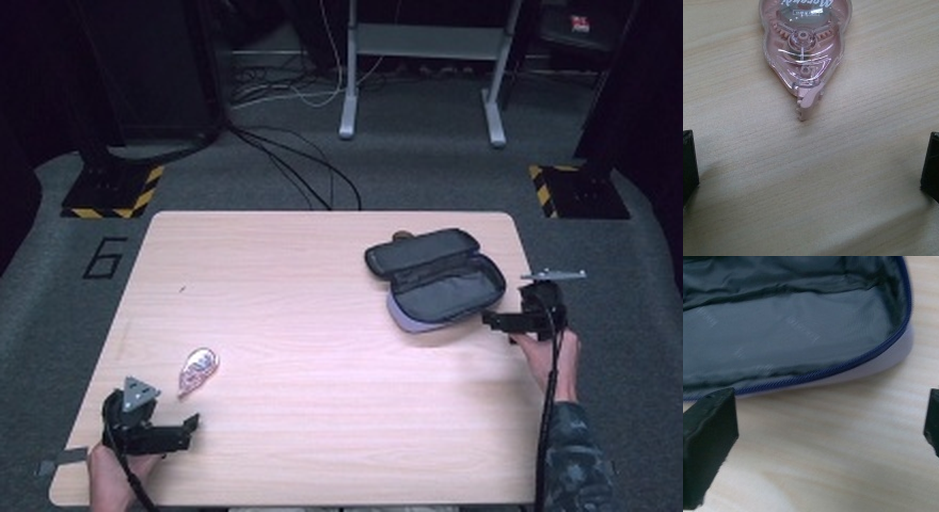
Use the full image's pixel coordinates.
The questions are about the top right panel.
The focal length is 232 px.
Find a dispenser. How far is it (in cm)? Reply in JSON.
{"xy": [805, 48], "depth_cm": 11.7}
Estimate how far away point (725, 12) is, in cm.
14.4
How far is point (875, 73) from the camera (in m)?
0.123
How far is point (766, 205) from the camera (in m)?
0.094
